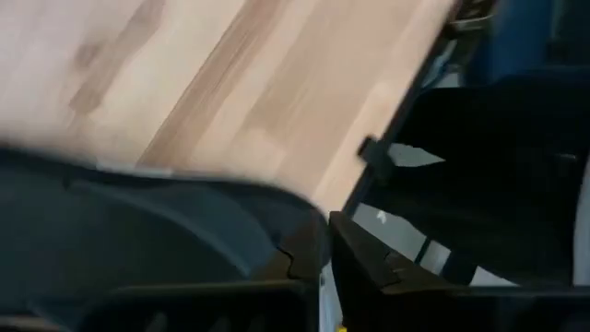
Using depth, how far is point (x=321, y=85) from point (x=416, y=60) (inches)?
5.3 inches
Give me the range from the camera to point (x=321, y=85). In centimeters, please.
26.8 centimeters
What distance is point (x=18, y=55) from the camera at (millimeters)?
155 millimeters
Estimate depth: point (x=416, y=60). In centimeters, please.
33.1 centimeters
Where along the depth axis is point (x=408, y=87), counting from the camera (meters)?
0.332 meters
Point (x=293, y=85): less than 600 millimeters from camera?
yes
